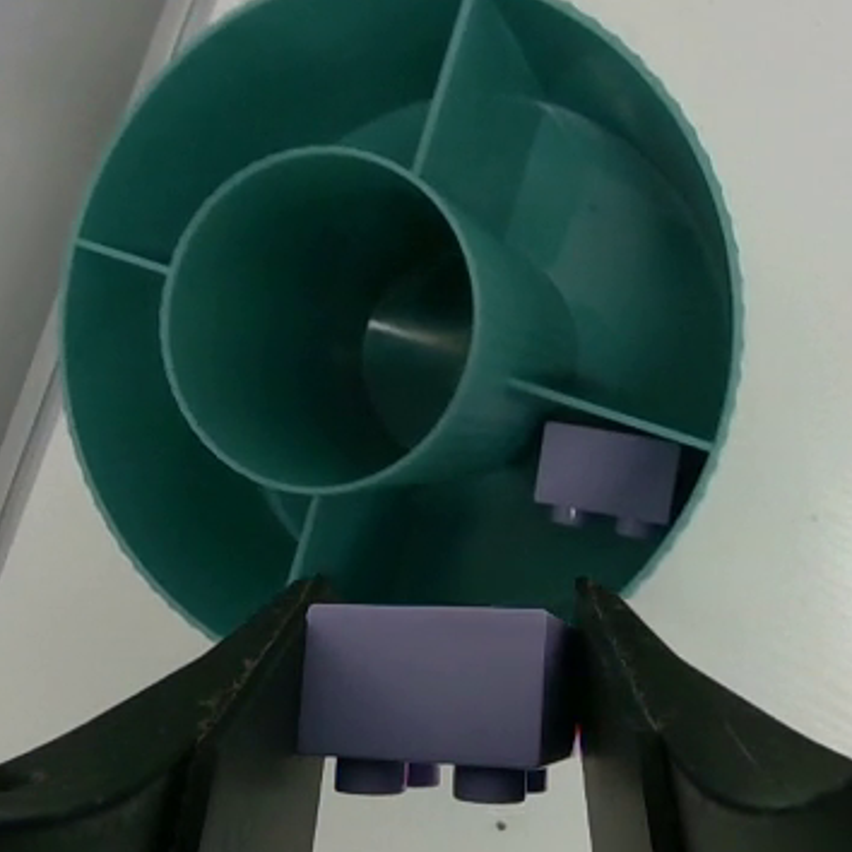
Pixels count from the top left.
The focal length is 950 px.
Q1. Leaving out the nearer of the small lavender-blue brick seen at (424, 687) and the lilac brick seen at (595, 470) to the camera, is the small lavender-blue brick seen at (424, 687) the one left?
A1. No.

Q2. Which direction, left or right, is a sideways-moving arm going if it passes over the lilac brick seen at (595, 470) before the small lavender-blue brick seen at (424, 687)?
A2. Left.

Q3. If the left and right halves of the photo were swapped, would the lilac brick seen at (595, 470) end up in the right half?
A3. No.

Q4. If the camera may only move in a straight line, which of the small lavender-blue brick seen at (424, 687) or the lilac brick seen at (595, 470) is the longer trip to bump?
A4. The lilac brick.

